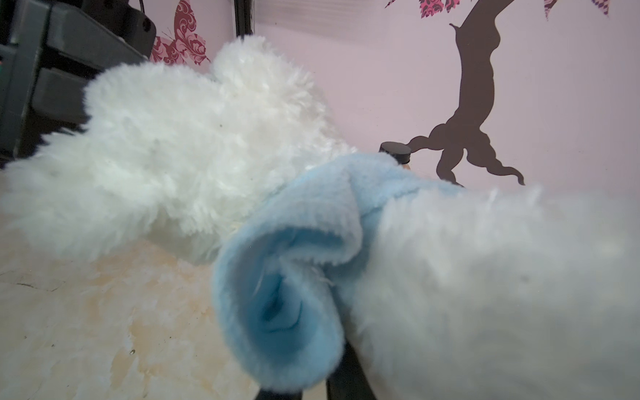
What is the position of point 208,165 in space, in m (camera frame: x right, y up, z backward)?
(-0.042, 0.013, -0.091)

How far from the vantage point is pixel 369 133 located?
1.857 ft

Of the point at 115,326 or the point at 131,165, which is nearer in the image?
the point at 131,165

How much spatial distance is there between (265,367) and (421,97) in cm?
52.0

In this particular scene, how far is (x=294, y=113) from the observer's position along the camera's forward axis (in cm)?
10.3

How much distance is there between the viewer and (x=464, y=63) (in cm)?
42.3

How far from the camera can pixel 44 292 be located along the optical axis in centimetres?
23.8

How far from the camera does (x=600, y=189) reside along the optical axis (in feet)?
1.248

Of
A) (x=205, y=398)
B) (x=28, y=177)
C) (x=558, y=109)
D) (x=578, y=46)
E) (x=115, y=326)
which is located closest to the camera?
(x=28, y=177)

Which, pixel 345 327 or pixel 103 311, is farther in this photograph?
pixel 103 311

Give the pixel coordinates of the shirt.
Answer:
[287,282]

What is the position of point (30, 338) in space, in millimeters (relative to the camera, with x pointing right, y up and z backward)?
(-246, -111, -206)

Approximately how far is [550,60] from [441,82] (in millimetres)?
147

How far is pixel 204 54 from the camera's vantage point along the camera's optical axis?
610mm

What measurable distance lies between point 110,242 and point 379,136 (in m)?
0.536

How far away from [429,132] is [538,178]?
0.187 meters

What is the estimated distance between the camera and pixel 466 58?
41.8cm

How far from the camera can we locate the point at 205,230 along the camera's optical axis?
0.093 m
